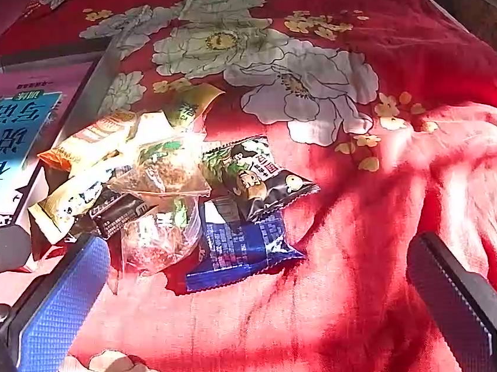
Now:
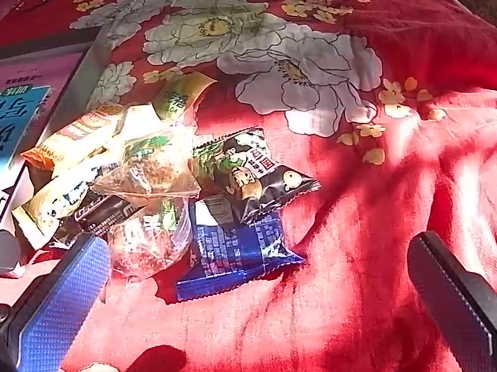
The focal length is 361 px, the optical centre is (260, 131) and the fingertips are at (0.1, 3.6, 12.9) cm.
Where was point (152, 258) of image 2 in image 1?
[163, 253]
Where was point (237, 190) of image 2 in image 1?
[244, 191]
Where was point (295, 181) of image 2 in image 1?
[297, 184]
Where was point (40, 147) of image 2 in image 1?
[56, 148]
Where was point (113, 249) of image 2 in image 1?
[125, 244]
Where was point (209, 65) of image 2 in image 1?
[216, 77]
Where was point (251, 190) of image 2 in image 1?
[256, 191]
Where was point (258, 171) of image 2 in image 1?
[263, 174]
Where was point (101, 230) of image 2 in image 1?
[115, 227]
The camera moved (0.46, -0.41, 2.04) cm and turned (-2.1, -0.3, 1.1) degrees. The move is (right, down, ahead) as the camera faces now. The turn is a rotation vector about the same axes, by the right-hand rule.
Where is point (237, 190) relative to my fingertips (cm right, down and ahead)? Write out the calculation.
Match in image 1: (244, 191)
Lens distortion: small
With the camera's turn undone = (244, 191) rotated by (2.1, 0.3, -1.1) degrees = (247, 178)
Disparity in y = 178 - 190 = -12 px
Pixels from centre = 178 - 131 = 47 px
Depth = (focal length · move down - pixels from centre · move ahead) / disparity = (361 · (-0.41) - 47 · 2.04) / (-12) = (-148.01 - 95.88) / (-12) = -243.89 / (-12) = 20.3 cm
Right of the camera = (x - centre x) · depth / focal length = (237 - 260) · 20.3 / 361 = -1.3 cm
Down from the camera = (y - centre y) · depth / focal length = (190 - 131) · 20.3 / 361 = 3.3 cm
Offset = (right, down, depth) - fingertips = (-1.3, 3.3, 20.3) - (0.1, 3.6, 12.9) = (-1.4, -0.3, 7.4) cm
Between the fingers? no
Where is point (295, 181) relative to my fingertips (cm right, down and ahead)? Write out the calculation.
Match in image 1: (297, 184)
Lens distortion: small
With the camera's turn undone = (297, 184) rotated by (2.1, 0.3, -1.1) degrees = (300, 170)
Disparity in y = 170 - 181 = -11 px
Pixels from centre = 170 - 131 = 39 px
Depth = (focal length · move down - pixels from centre · move ahead) / disparity = (361 · (-0.41) - 39 · 2.04) / (-11) = (-148.01 - 79.56) / (-11) = -227.57 / (-11) = 20.7 cm
Right of the camera = (x - centre x) · depth / focal length = (295 - 260) · 20.7 / 361 = 2.0 cm
Down from the camera = (y - centre y) · depth / focal length = (181 - 131) · 20.7 / 361 = 2.9 cm
Offset = (right, down, depth) - fingertips = (2.0, 2.9, 20.7) - (0.1, 3.6, 12.9) = (1.9, -0.7, 7.8) cm
Between the fingers? no
